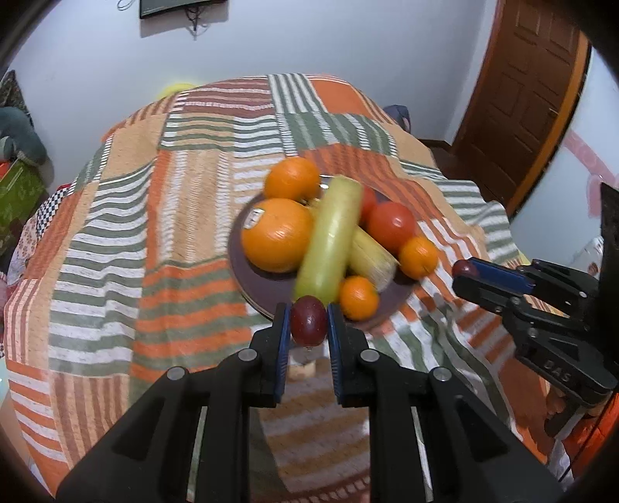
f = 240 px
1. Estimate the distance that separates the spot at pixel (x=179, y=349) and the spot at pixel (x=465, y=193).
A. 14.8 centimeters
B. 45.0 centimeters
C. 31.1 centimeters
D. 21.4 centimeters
B
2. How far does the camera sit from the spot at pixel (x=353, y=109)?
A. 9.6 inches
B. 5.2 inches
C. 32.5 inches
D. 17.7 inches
D
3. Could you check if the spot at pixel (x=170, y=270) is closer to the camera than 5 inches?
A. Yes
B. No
B
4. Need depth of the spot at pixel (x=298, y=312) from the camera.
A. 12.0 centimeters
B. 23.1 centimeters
A
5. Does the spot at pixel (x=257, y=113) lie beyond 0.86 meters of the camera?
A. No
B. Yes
A
